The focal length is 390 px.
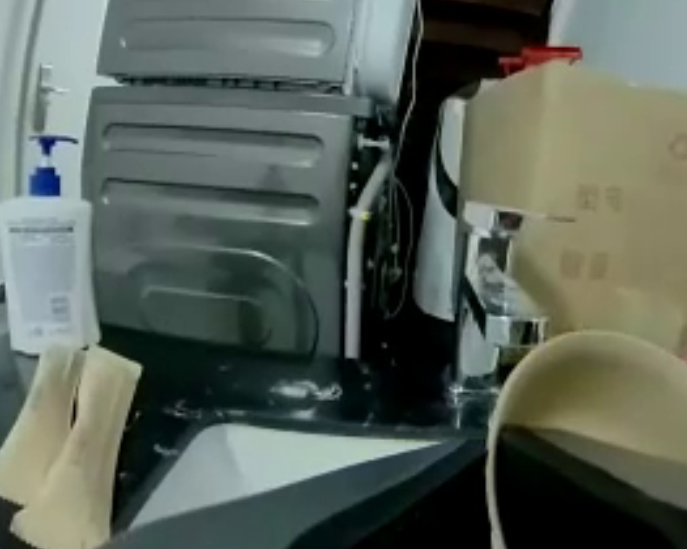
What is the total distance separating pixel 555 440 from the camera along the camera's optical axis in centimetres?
9.0

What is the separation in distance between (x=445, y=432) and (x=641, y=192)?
1.027 ft

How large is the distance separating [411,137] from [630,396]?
2059mm

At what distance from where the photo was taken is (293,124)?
0.616 meters

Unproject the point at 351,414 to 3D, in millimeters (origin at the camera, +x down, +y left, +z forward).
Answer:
(114, -3, 328)

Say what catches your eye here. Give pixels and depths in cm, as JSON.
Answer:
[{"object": "bowl", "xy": [620, 411], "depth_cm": 12.1}]

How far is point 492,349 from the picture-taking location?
0.328 meters

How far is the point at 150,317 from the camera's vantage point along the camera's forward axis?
75.0 centimetres

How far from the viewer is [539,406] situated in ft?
0.401

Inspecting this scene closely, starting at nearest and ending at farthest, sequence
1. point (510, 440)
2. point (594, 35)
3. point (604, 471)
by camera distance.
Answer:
point (604, 471) → point (510, 440) → point (594, 35)

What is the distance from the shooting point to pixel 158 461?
0.281m

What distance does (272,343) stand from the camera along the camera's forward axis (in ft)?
2.392

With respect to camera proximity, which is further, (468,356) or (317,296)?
(317,296)

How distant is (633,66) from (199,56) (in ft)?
4.047

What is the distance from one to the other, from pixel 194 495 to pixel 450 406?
0.670 feet

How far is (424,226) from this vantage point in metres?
1.378

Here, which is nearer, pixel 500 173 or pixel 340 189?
pixel 500 173

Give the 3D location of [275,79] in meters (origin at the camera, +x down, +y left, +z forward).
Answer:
(-0.299, 0.121, 0.607)
